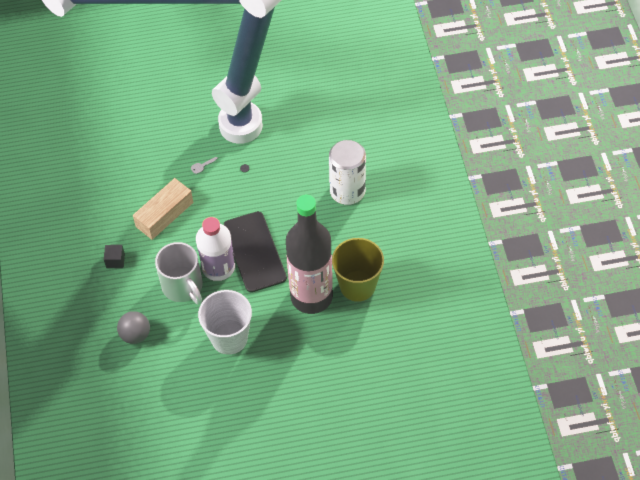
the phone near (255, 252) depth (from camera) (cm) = 234
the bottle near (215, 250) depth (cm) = 223
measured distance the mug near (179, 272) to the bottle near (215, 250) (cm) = 12
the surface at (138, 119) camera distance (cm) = 251
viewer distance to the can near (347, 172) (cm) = 230
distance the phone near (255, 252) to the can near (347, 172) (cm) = 22
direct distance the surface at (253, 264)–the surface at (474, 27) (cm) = 146
